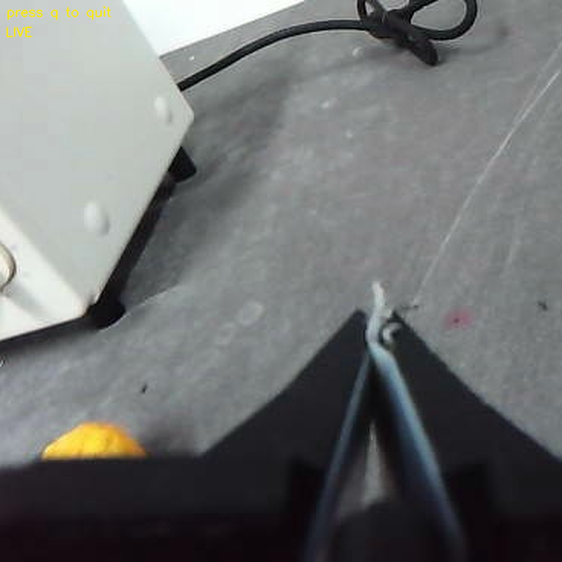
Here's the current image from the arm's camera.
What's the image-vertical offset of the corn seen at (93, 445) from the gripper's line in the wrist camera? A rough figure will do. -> 0.11 m down
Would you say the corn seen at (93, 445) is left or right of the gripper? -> Left
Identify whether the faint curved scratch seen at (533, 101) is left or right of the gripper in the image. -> Right
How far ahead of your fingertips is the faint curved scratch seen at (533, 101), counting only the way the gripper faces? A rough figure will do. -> 0.28 m
